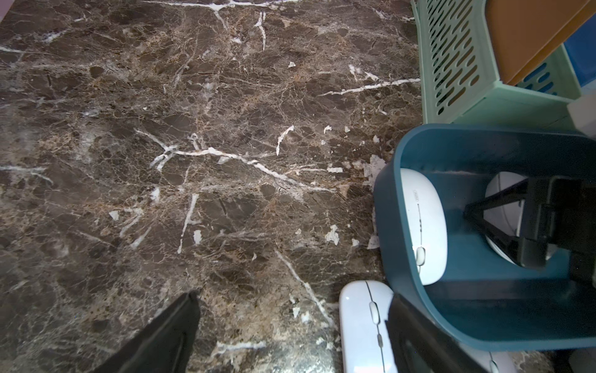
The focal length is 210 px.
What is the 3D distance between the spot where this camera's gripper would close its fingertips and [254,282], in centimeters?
11.1

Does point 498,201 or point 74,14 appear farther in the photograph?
point 74,14

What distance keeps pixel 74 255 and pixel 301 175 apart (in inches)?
8.83

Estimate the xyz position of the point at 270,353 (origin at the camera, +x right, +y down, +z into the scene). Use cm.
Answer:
(-1.8, 13.5, 17.9)

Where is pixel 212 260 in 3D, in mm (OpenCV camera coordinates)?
(-75, 66, 198)

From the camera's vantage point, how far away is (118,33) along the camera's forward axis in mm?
273

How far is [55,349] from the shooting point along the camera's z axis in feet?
0.55

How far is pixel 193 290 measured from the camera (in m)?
0.19

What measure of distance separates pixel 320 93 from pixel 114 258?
278mm

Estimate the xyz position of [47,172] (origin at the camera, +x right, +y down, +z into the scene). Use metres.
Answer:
(-0.246, -0.013, 0.209)

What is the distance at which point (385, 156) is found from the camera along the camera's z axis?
25.1cm

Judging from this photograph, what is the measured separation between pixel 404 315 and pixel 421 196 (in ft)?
0.47

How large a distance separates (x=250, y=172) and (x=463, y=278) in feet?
0.80

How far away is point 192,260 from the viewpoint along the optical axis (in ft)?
0.64

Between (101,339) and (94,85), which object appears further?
(94,85)

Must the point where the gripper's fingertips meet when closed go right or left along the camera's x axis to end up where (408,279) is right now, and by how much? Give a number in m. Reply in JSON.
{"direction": "right", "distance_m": 0.086}

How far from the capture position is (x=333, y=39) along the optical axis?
305 mm

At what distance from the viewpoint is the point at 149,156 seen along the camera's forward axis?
0.736 feet

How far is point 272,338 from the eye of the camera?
0.600 feet

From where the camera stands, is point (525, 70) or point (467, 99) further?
point (467, 99)

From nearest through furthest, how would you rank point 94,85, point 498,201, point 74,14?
1. point 498,201
2. point 94,85
3. point 74,14

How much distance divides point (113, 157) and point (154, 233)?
93mm

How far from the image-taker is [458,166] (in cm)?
24.4

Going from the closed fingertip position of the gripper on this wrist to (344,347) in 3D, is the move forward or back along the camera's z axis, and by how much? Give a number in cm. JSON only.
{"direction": "forward", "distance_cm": 7.4}

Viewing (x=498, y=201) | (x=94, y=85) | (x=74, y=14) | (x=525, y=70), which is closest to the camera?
(x=525, y=70)

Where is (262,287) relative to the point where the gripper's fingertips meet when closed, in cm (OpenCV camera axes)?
(-2.7, 3.9, 9.9)
